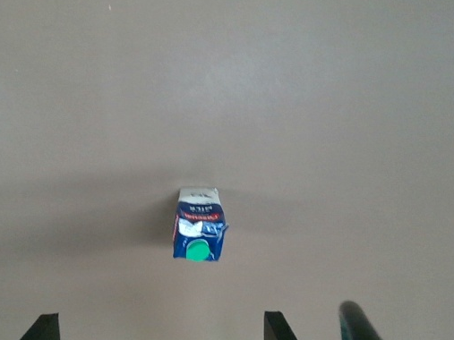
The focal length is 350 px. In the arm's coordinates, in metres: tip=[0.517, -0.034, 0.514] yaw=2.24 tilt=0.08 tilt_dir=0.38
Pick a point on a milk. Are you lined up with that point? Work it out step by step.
Milk: pixel (199, 225)
Going straight down, the gripper lands at: (182, 171)
Error right in the picture ≈ 0.027 m
Error up in the picture ≈ -0.050 m
Picture right, in the arm's axes = (cos(yaw), sin(yaw)) = (cos(2.24), sin(2.24)) = (-0.620, 0.784)
Picture up, in the arm's axes = (-sin(yaw), cos(yaw)) = (-0.784, -0.620)
Move = error right × picture right + error up × picture up = 0.027 × (-0.620, 0.784) + (-0.050) × (-0.784, -0.620) = (0.022, 0.052) m
Target = tip + move = (0.517, -0.034) + (0.022, 0.052) = (0.539, 0.018) m
Length of the move = √(0.022² + 0.052²) = 0.056 m
Lined up (within 0.02 m)? 0.056 ≥ 0.02, so no
